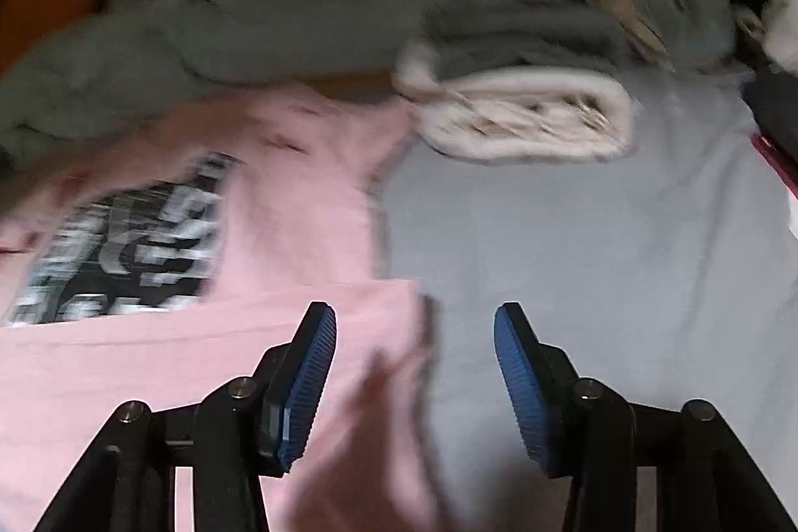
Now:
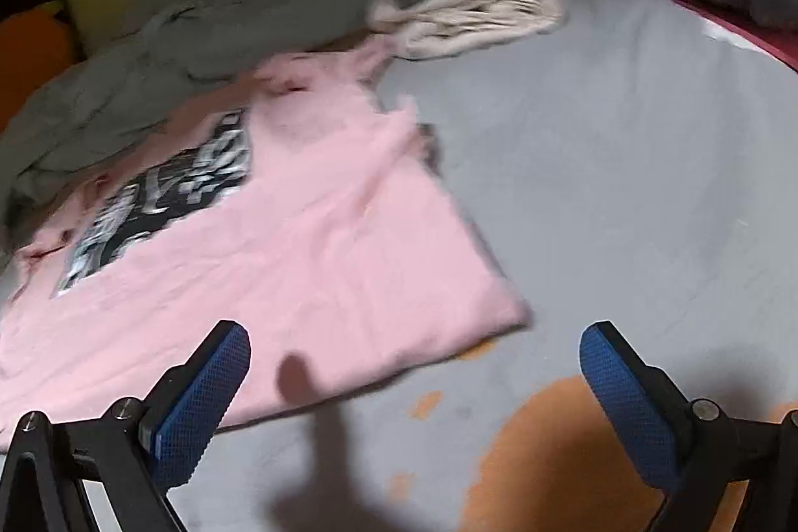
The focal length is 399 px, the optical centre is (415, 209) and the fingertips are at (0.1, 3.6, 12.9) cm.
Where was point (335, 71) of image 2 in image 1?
[340, 148]
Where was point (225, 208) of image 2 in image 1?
[173, 323]
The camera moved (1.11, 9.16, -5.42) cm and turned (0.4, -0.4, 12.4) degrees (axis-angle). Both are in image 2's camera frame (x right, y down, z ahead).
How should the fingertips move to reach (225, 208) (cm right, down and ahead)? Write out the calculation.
Same point in image 1: (173, 323)
Lens distortion: too large to triangulate
Estimated depth: about 22.4 cm
Right of the camera: about -11.6 cm
Down from the camera: about 0.0 cm
From the fingertips = (right, down, depth) - fingertips = (-11.6, 0.0, 22.4) - (0.1, 3.6, 12.9) = (-11.7, -3.6, 9.5) cm
Would the fingertips close on that exact spot? no
